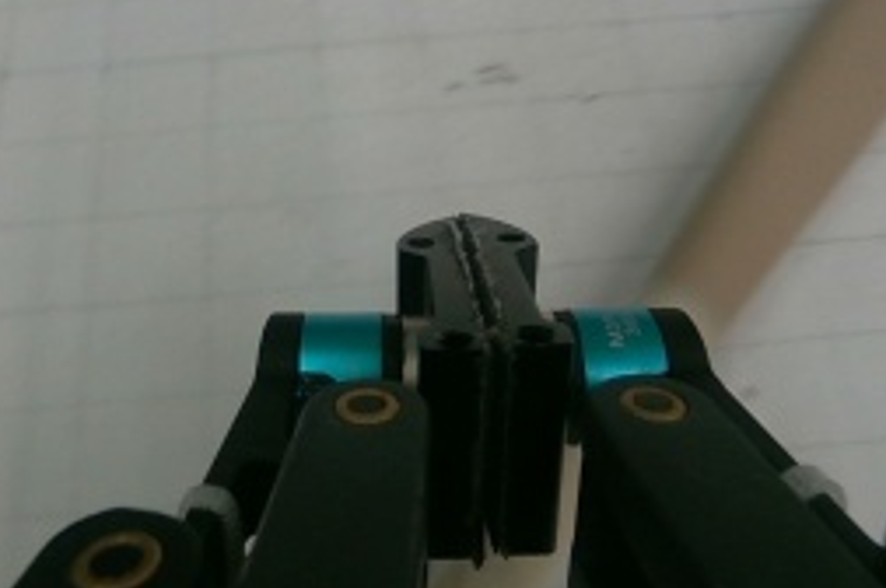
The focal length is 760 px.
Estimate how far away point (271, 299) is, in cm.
14.9
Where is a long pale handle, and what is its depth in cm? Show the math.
Location: (852, 64)
Endpoints: (767, 88), (858, 153)
Size in pixels = sqrt((858 - 767)**2 + (153 - 88)**2) = 112 px
Real size ~ 2.3 cm
Distance from the camera = focal length * real size / size in pixels = 760 * 2.3 / 112 = 15.6 cm
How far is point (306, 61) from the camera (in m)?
0.17
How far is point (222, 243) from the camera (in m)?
0.15
